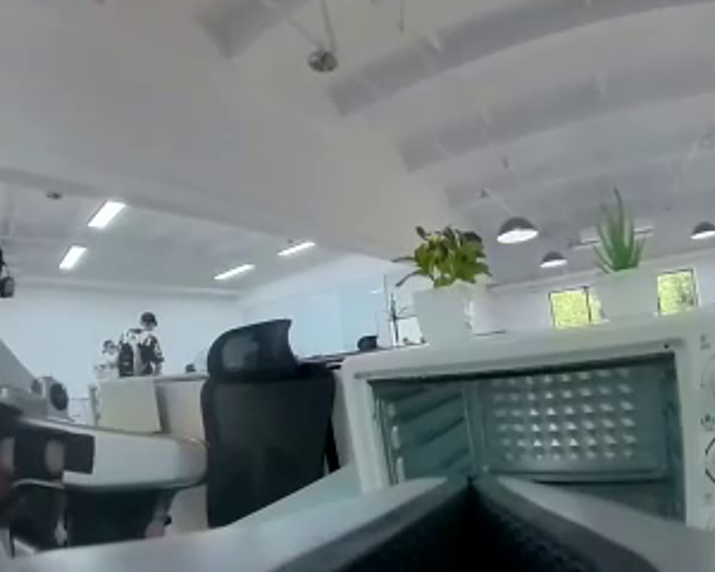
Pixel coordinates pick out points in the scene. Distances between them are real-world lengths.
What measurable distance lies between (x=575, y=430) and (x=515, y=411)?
0.100 metres

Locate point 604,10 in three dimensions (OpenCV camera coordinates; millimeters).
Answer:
(1822, -2373, 2106)

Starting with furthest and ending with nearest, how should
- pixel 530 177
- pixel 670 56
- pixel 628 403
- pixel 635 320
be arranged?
pixel 530 177, pixel 670 56, pixel 628 403, pixel 635 320

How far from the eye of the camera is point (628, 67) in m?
2.492

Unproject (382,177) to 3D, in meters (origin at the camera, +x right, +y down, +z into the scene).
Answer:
(0.261, -1.288, 4.276)

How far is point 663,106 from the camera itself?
8.748 feet

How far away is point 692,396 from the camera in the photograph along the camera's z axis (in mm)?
180

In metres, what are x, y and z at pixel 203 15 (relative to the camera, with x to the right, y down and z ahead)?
(-1.278, -1.988, 2.459)

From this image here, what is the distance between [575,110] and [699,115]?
1.468 meters

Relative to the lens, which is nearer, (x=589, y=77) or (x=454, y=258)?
(x=454, y=258)

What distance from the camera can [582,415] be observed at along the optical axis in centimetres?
43.7

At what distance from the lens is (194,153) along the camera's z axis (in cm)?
267.5

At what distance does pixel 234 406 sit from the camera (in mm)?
1112

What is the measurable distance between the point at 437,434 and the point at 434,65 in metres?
3.416

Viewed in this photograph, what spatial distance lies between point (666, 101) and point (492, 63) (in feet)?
6.366

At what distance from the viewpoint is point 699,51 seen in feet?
6.560

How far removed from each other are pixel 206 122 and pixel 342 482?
2.858 m

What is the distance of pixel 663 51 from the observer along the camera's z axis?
2178mm

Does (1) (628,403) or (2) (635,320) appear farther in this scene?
(1) (628,403)

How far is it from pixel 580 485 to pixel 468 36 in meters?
3.404

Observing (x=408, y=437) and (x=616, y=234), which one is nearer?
(x=616, y=234)

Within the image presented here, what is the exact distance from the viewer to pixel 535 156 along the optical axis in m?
3.920

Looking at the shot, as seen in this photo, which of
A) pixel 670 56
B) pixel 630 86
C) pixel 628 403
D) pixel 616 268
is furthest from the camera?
pixel 630 86
